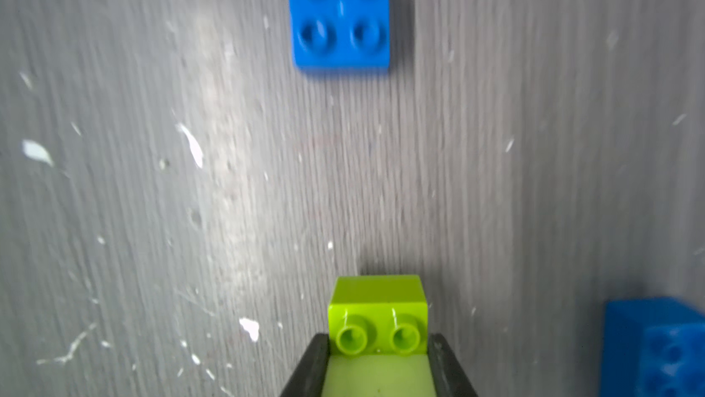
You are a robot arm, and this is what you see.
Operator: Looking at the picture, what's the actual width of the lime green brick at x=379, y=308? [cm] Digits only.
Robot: 3.1
